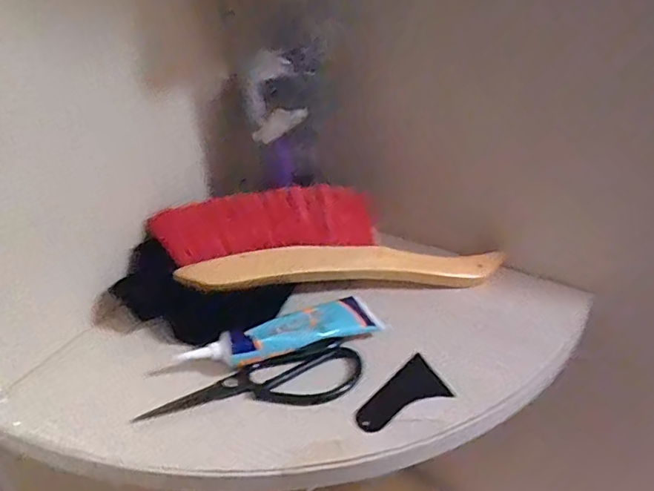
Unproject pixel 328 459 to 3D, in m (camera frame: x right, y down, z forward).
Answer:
(0.001, 0.163, 0.418)

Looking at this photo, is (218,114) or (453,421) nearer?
(453,421)

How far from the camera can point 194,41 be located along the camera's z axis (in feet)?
1.832

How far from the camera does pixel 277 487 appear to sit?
1.358 ft

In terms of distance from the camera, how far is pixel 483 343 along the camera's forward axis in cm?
53.3

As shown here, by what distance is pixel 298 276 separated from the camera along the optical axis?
552mm

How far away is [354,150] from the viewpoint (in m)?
0.654

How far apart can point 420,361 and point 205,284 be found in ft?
0.705

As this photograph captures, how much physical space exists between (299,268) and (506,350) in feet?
0.708

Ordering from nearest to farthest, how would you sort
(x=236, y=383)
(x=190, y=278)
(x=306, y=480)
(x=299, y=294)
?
(x=306, y=480) → (x=236, y=383) → (x=190, y=278) → (x=299, y=294)

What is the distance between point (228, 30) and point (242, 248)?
21.5 cm

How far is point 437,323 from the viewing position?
0.549 m

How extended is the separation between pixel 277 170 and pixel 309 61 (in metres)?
0.121

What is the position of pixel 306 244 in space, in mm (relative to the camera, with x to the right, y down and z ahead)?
(-21, -1, 569)

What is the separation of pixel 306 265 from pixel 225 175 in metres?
0.138

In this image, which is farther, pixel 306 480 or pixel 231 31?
pixel 231 31

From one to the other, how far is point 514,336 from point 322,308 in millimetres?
190

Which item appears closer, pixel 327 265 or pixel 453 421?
pixel 453 421

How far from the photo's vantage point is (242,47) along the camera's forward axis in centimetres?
54.4

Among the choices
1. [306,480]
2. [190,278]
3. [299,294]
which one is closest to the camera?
[306,480]

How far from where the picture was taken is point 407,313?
1.826ft

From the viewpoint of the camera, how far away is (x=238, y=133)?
584 millimetres

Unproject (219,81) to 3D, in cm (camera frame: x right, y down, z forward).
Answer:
(-11.1, -17.0, 56.6)
